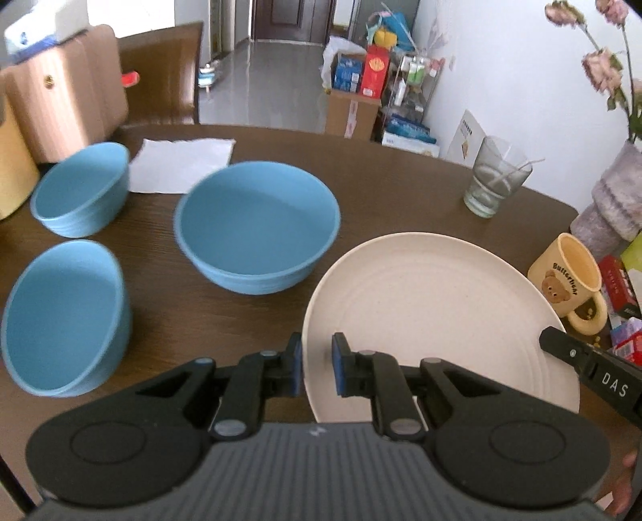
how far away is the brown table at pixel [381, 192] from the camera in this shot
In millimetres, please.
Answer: 422 millimetres
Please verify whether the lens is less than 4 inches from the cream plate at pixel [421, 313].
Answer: No
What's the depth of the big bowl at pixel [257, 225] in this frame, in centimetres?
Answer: 33.2 centimetres
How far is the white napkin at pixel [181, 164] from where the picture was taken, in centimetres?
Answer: 40.7 centimetres
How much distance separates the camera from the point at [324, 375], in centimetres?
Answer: 15.4 centimetres
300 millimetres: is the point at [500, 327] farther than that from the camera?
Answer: No
